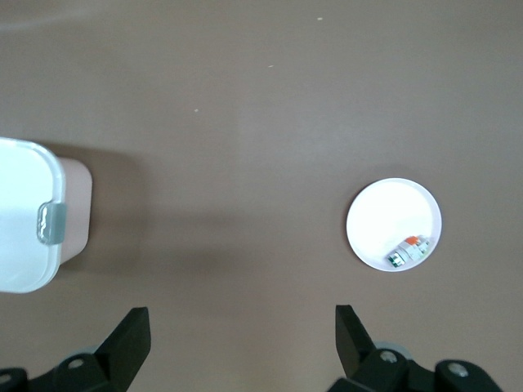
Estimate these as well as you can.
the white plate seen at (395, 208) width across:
0.19 metres
